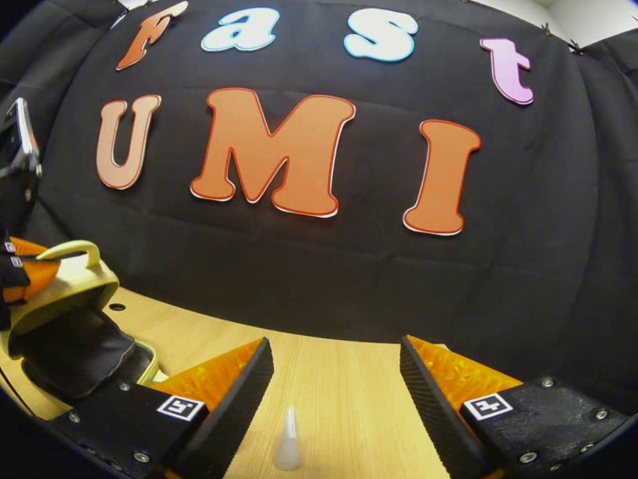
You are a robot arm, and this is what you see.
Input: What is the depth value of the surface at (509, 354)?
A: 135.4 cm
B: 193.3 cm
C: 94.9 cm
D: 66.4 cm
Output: D
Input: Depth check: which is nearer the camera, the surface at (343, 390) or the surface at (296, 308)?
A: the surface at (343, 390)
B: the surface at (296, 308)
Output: A
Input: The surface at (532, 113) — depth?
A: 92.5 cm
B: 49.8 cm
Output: B
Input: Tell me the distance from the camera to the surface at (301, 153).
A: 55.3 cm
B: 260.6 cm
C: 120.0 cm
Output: A
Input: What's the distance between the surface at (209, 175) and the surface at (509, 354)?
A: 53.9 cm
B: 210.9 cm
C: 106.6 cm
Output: C
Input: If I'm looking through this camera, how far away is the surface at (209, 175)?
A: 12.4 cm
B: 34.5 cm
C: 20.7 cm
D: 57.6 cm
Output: D
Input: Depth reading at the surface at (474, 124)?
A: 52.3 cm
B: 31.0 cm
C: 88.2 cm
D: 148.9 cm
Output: A
